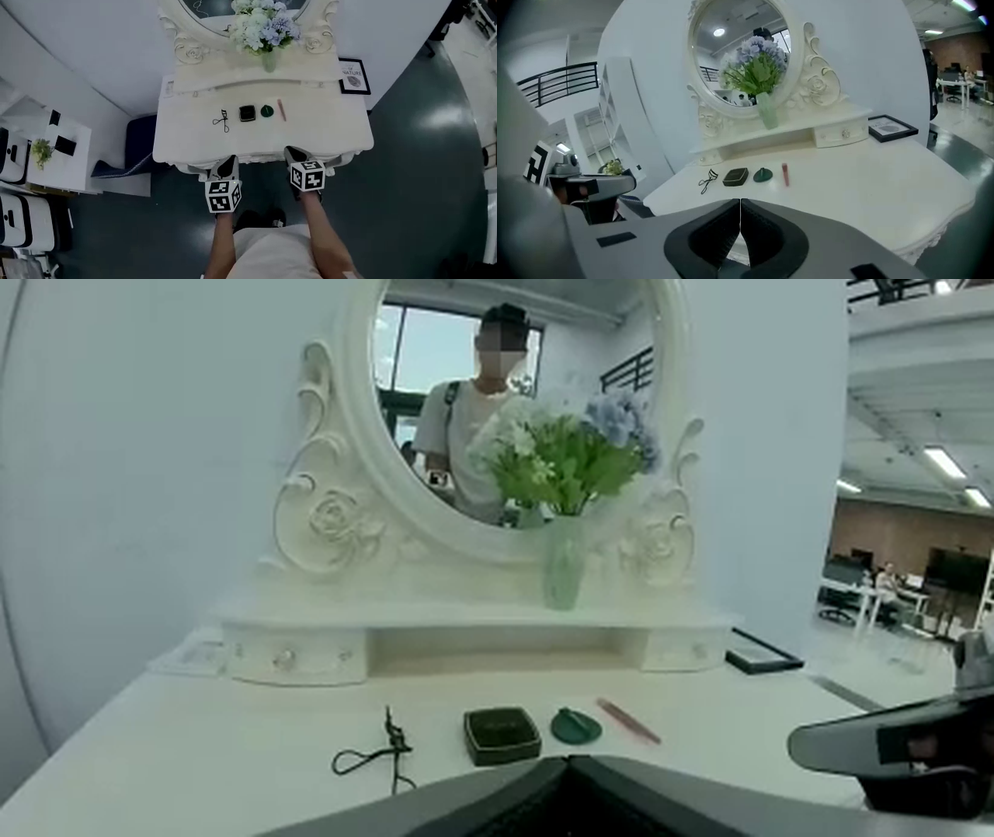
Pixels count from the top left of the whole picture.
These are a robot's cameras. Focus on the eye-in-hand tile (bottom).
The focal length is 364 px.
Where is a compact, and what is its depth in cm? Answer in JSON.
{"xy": [499, 738], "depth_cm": 31.8}
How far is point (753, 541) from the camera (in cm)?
75.2
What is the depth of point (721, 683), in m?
0.521
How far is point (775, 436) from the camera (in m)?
0.711
